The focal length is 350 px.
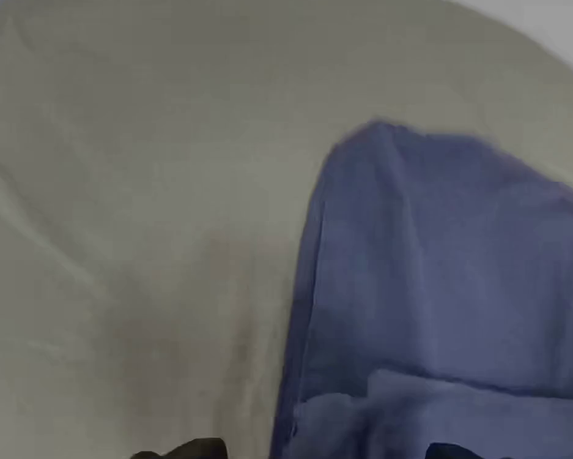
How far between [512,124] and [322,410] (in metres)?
0.339

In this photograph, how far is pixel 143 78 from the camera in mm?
253

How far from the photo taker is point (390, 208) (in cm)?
19.3

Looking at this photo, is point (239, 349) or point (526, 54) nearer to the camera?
point (239, 349)

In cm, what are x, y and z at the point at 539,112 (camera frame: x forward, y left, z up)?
(34.9, -30.6, 16.5)

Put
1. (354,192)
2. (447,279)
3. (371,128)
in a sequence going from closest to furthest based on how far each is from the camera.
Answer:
(447,279) < (354,192) < (371,128)

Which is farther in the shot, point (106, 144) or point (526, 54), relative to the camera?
point (526, 54)

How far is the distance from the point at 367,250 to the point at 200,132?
0.130 m

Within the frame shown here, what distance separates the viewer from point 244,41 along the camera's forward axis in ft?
0.994

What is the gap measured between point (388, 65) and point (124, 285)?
1.001 feet

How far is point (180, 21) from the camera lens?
324 millimetres

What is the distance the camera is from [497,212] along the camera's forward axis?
0.686 feet

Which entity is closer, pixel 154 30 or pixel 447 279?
pixel 447 279

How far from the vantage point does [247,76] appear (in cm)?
26.5

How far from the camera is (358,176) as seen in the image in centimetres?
20.6

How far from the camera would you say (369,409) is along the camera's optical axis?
0.128 metres

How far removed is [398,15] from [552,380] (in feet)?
1.658

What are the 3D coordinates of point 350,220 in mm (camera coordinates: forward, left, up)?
(190, -35, 5)

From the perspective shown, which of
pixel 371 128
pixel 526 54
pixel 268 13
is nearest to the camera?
pixel 371 128

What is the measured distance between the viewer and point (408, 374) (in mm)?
139

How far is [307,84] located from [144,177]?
0.491ft

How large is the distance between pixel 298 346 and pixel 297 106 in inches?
6.82

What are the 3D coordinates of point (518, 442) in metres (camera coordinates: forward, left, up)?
(0.124, -0.116, -0.103)
